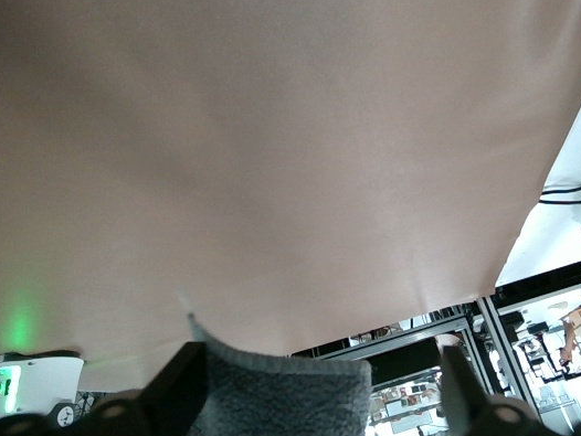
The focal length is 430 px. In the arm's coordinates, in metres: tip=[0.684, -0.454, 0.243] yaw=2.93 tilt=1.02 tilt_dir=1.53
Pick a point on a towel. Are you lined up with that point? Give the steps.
Towel: at (275, 412)
Where the gripper would land if lowered vertically: (324, 371)
Gap right in the picture ≈ -0.018 m
Gap up in the picture ≈ 0.013 m (measured parallel to the ground, though from here the point appears below the landing spot)
Picture right, in the arm's axes = (cos(yaw), sin(yaw)) = (cos(2.93), sin(2.93)) = (-0.978, 0.210)
Picture up, in the arm's axes = (-sin(yaw), cos(yaw)) = (-0.210, -0.978)
Move = gap right * picture right + gap up * picture up = -0.018 * (-0.978, 0.210) + 0.013 * (-0.210, -0.978) = (0.015, -0.016) m
New position = tip + move = (0.684, -0.454) + (0.015, -0.016) = (0.699, -0.470) m
Distance to move = sqrt(0.015^2 + (-0.016)^2) = 0.022 m
Lined up (within 0.02 m)? 0.022 >= 0.02, so no
